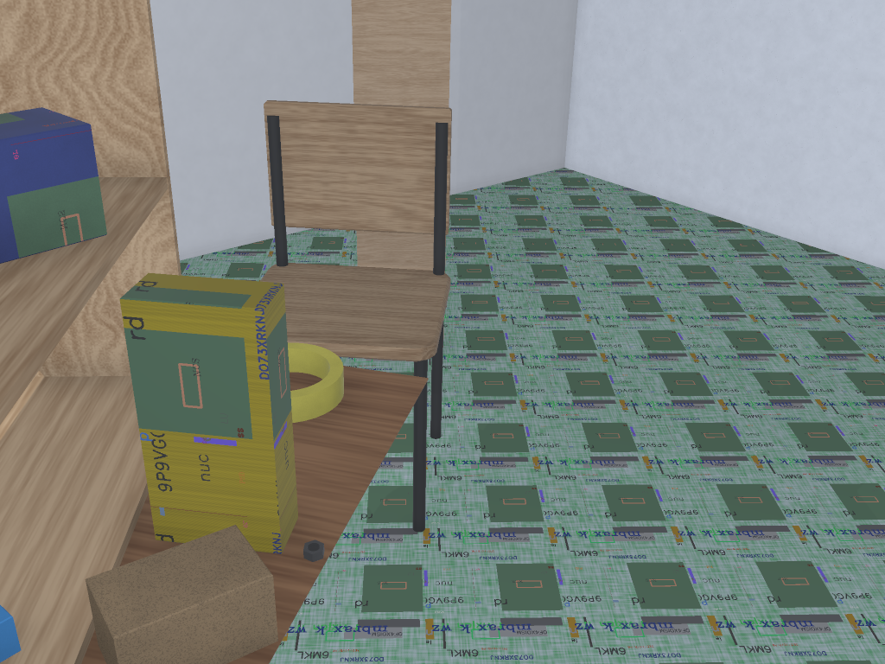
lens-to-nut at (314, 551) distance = 0.60 m.
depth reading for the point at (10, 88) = 0.69 m.
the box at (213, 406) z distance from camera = 0.56 m.
